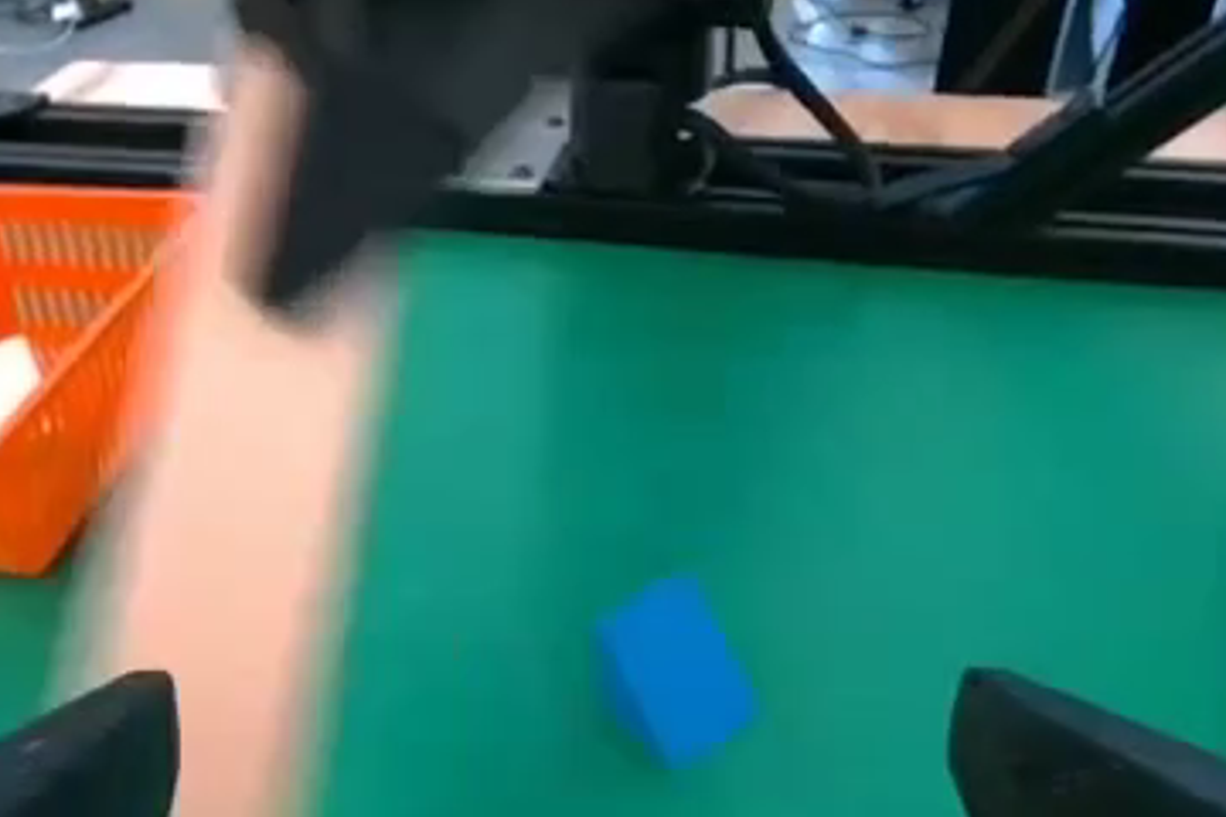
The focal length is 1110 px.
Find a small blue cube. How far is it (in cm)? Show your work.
Location: (676, 672)
Edge pixels: (630, 597), (710, 751)
Size in pixels = √((710 − 630)² + (751 − 597)²) = 174 px
True size ≈ 4.2 cm
Depth = focal length × true size / size in pixels = 1110 × 4.2 / 174 = 26.8 cm
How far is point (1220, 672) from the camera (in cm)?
26.8
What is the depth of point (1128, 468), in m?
0.325
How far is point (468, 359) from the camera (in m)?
0.395
